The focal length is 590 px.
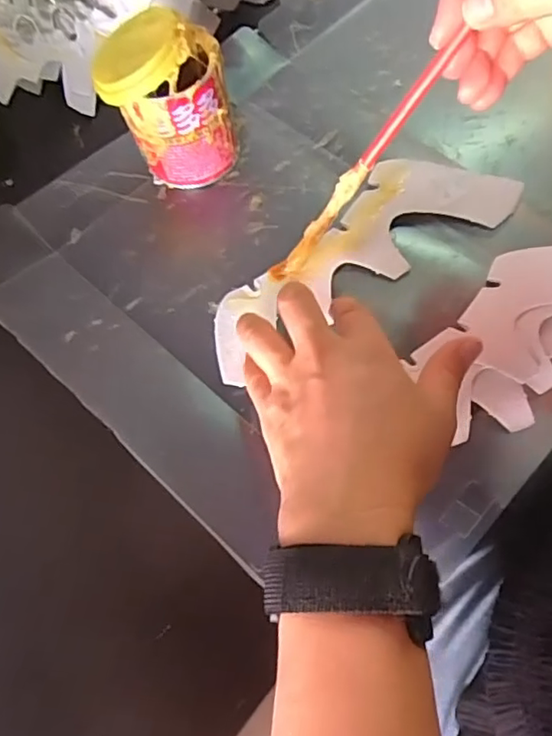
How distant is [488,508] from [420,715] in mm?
127

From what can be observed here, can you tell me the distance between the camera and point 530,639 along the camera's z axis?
32.1 cm

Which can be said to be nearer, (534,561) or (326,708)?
(326,708)

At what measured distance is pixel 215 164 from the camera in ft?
1.289

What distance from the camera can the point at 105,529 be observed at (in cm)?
64.1

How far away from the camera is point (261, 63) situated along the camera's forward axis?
438 millimetres

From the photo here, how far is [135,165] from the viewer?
41.9 cm

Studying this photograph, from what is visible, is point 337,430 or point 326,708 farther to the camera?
point 337,430

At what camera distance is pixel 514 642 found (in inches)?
12.97

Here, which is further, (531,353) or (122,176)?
(122,176)

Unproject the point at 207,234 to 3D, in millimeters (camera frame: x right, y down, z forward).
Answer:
(-43, -85, 385)

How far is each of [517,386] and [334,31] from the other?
31.5cm

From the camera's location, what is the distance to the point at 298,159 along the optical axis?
0.401 metres

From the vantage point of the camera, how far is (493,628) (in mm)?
343

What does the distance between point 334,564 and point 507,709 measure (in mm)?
221

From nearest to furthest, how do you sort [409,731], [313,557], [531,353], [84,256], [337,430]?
[409,731] < [313,557] < [337,430] < [531,353] < [84,256]

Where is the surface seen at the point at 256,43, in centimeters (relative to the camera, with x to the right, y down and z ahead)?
(-1.3, -23.8, 44.3)

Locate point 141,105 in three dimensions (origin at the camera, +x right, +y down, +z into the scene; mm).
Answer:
(-76, -149, 349)

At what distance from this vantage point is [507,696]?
0.324 metres

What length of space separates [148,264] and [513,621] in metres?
0.315

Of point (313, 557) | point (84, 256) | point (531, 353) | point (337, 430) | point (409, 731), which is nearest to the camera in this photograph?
point (409, 731)

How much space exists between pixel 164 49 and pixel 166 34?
0.034ft
